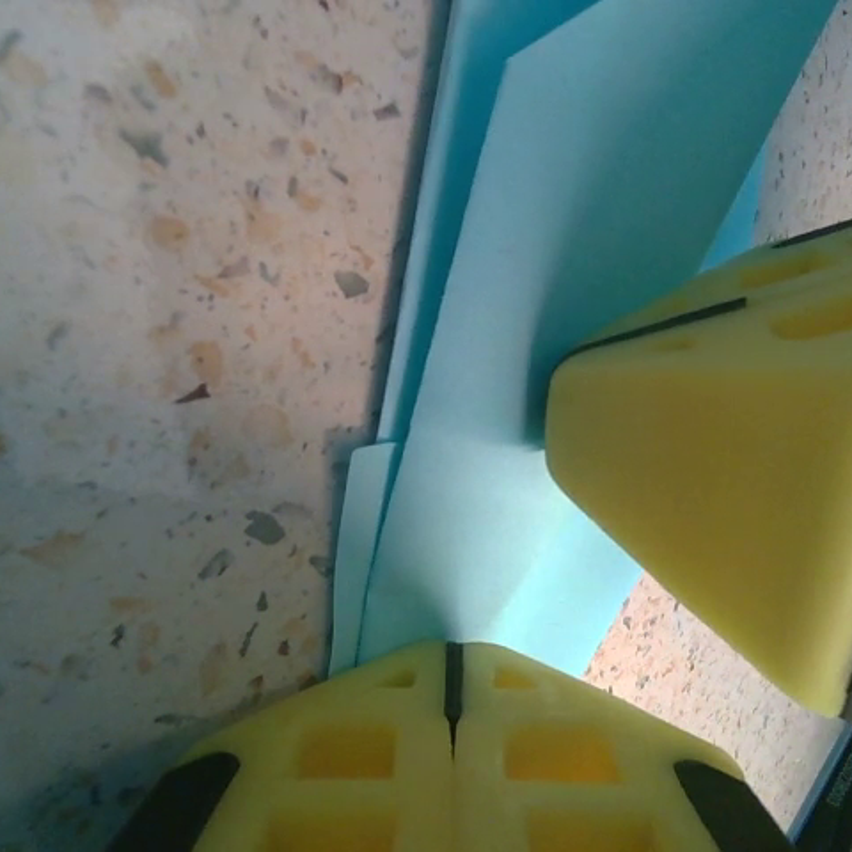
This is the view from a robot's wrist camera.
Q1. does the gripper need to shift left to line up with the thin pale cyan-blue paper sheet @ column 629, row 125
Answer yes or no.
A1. no

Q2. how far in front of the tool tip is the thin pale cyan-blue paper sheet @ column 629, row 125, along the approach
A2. 2.2 centimetres

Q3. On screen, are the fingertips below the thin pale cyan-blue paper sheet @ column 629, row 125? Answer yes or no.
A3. yes

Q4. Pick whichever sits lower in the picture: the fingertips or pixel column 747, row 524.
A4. the fingertips

